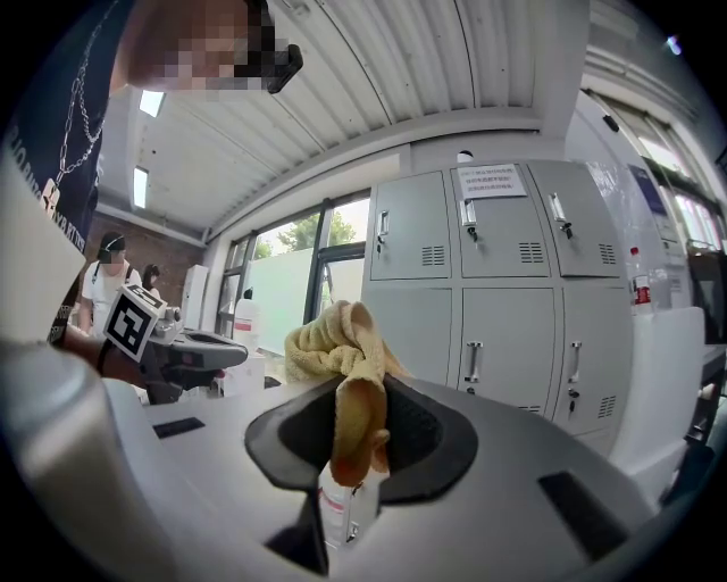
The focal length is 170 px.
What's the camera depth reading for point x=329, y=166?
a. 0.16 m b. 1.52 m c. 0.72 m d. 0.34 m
b.
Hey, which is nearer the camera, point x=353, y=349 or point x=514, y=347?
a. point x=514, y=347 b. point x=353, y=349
b.
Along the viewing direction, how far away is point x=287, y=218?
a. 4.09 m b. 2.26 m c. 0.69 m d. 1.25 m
b.
